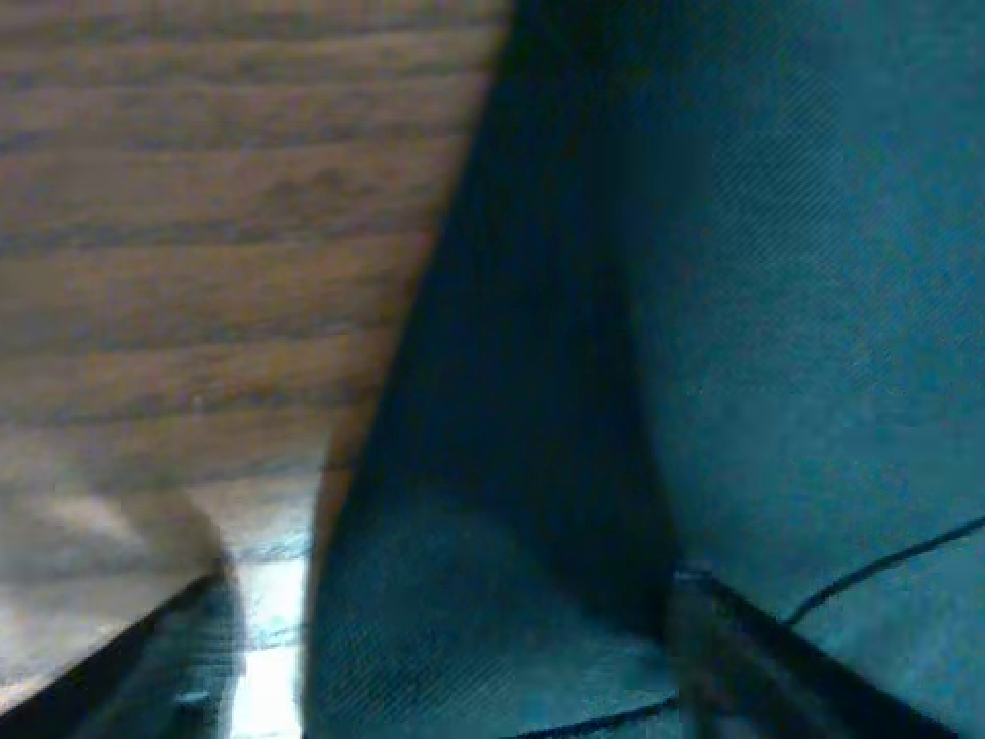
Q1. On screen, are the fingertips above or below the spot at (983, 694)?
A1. Above

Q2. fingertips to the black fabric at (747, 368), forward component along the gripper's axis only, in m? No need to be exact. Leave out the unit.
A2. 0.02

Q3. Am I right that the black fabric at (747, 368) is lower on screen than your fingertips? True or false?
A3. False

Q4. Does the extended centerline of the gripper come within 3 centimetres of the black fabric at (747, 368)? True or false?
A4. False

